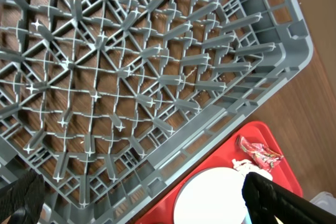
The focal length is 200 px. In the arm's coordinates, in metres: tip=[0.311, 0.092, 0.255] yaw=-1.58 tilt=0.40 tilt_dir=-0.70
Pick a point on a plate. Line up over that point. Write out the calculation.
Plate: pixel (211, 199)
Where the gripper would land: (102, 109)
Gap right in the image ≈ 0.231 m
Gap up in the image ≈ -0.205 m
Image right, in the arm's axes = (cos(yaw), sin(yaw)) = (cos(-1.58), sin(-1.58)) = (-0.009, -1.000)
Image up, in the arm's axes = (-sin(yaw), cos(yaw)) = (1.000, -0.009)
Move = gap right × image right + gap up × image up = 0.231 × (-0.009, -1.000) + (-0.205) × (1.000, -0.009) = (-0.207, -0.229) m
New position = tip + move = (0.311, 0.092) + (-0.207, -0.229) = (0.104, -0.137) m
Length of the move = √((-0.207)² + (-0.229)²) = 0.309 m
Lined up before the move (within 0.02 m)? 0.309 ≥ 0.02, so no
